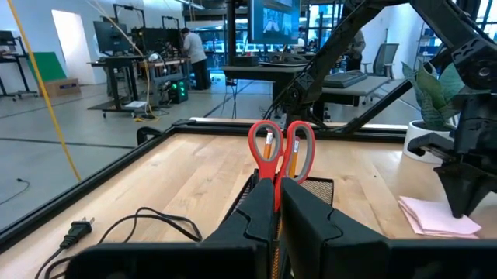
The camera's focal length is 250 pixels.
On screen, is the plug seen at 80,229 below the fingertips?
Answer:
yes
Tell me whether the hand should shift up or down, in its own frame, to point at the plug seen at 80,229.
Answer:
down
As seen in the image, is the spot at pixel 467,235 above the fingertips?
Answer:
no
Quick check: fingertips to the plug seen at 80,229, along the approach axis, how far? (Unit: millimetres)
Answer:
186 mm
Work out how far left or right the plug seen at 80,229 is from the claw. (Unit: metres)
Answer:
left 0.247 m
